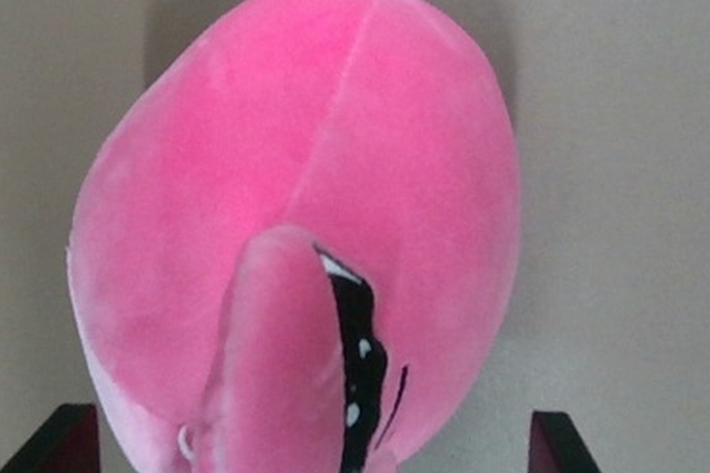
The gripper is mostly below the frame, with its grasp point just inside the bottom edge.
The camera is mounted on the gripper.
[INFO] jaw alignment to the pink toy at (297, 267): Left: 0.1 cm; up: 4.8 cm.
